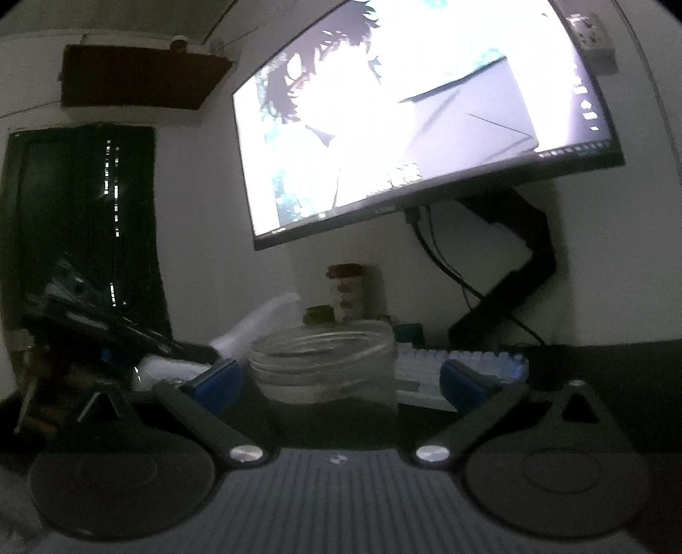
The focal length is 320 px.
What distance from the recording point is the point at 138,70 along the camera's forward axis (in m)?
0.96

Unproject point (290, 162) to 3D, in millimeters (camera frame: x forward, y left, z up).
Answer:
(492, 80, 203)

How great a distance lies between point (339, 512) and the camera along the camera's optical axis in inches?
1.59

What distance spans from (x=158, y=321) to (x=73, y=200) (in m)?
0.70

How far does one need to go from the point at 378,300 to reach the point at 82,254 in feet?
4.07

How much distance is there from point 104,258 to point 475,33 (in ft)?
4.81

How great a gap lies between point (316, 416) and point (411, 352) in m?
0.38

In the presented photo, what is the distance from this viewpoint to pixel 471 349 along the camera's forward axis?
55.9cm

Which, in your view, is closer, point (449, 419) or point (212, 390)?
point (212, 390)

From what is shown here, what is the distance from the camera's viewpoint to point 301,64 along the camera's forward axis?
43.5cm

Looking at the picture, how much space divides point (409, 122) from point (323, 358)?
1.022 feet

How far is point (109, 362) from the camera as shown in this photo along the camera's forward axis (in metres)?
0.17

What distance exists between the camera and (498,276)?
1.752 ft

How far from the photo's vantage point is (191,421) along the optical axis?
0.07 meters

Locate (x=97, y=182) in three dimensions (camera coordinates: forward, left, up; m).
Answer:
(1.087, 1.105, 0.475)

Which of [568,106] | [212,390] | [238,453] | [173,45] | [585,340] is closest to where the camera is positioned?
[238,453]

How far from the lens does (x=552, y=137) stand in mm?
239

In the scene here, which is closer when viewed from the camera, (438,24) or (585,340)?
(438,24)

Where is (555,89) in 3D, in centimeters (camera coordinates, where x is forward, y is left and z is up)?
(21.9, -21.7, 19.8)

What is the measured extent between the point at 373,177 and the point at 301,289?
0.59 m

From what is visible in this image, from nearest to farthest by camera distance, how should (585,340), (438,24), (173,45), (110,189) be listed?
(438,24), (585,340), (173,45), (110,189)

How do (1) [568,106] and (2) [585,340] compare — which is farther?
(2) [585,340]

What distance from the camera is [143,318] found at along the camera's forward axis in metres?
1.21
